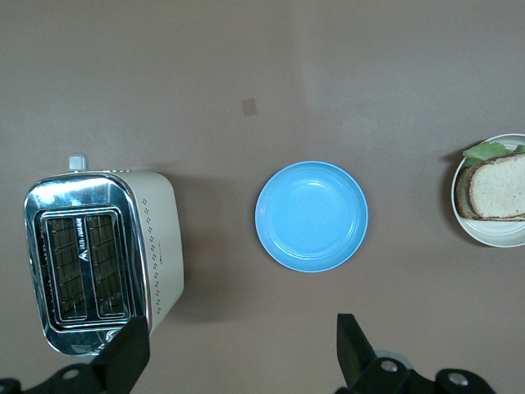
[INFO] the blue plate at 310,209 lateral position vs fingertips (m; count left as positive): -0.092
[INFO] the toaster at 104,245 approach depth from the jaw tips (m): 0.268
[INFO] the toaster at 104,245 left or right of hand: left
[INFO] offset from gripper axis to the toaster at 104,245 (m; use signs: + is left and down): [0.211, 0.024]
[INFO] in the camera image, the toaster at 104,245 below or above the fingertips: above
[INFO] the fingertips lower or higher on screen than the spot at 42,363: higher
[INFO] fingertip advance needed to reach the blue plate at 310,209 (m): 0.415
